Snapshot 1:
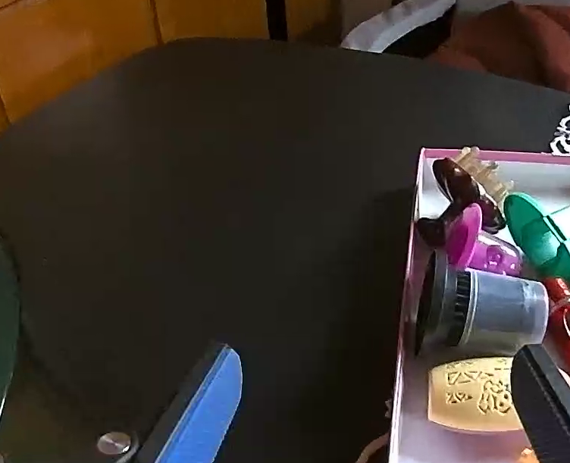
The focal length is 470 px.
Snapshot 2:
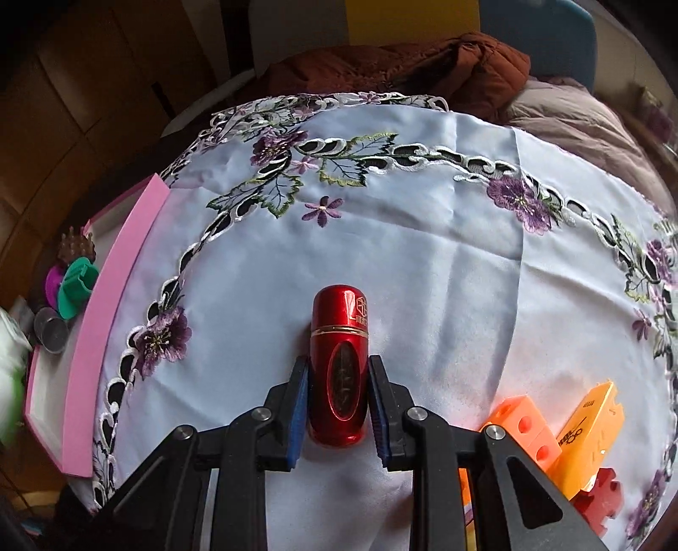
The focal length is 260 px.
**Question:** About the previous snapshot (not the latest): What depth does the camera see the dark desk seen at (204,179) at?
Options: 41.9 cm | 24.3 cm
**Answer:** 41.9 cm

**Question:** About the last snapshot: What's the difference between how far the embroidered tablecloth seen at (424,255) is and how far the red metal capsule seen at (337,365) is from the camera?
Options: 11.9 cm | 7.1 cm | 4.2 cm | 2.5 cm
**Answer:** 4.2 cm

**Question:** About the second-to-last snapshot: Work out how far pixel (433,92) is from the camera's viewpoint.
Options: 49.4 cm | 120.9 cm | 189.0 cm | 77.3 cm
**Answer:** 49.4 cm

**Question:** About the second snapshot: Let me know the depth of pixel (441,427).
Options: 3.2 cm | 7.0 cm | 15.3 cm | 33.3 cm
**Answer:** 7.0 cm

